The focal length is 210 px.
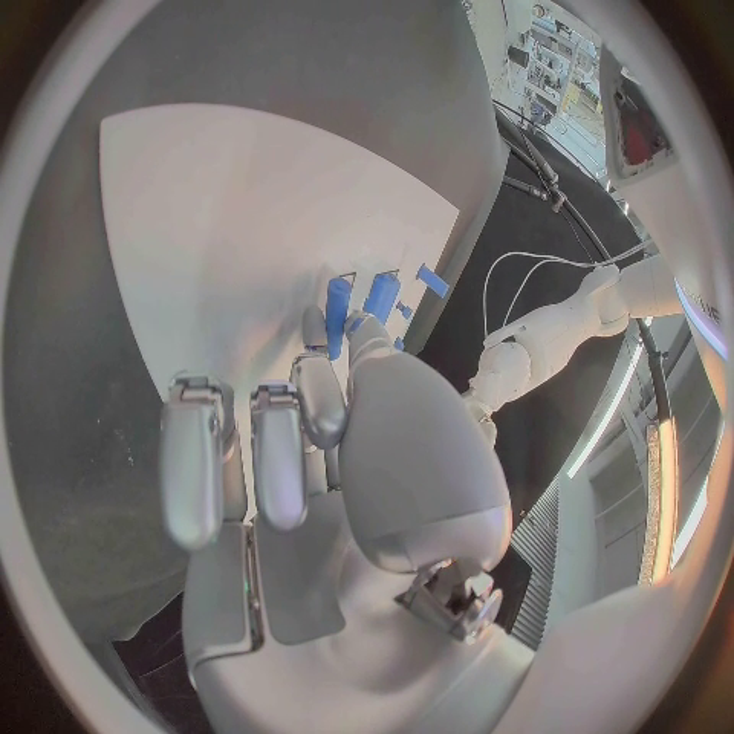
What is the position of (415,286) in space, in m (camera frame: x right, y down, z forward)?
(0.082, -0.093, 0.290)

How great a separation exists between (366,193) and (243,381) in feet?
0.422

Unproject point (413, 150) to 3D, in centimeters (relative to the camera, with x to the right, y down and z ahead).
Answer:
(4.3, -13.8, 12.8)

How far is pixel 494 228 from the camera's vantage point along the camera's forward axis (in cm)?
54.7

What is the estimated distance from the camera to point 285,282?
0.111 metres

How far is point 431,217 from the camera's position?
0.215m

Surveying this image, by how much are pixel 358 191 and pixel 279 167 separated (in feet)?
0.192

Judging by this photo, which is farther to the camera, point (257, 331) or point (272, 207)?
point (257, 331)

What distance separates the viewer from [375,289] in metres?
0.162

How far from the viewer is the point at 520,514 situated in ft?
2.763

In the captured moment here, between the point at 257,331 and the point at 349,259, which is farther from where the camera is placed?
the point at 349,259

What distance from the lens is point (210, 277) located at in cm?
7.4

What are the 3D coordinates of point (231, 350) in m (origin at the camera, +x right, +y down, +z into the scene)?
(-0.072, -0.007, 0.104)

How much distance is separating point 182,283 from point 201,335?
0.025 m

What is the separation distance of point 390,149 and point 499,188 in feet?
2.021

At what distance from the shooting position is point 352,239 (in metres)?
0.136

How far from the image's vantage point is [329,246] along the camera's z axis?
12.3cm

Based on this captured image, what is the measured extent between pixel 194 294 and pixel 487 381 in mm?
401

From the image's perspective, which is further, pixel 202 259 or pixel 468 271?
pixel 468 271

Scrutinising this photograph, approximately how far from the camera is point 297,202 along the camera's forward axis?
0.089 m

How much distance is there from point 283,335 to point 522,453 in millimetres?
1144

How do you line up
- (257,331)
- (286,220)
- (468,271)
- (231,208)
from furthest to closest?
(468,271)
(257,331)
(286,220)
(231,208)

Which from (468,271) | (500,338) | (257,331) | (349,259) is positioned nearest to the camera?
(257,331)
